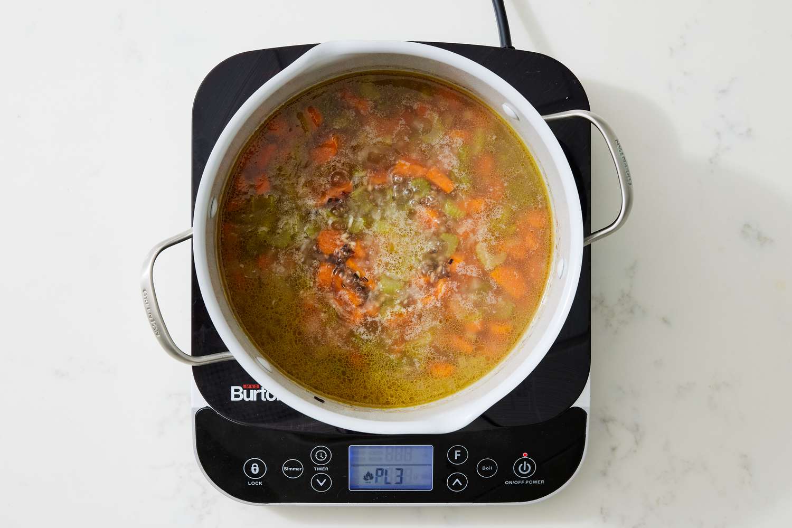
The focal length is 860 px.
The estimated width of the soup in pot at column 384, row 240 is 24 centimetres.
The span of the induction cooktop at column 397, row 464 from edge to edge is 32 centimetres.
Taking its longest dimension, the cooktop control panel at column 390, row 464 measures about 30 centimetres.
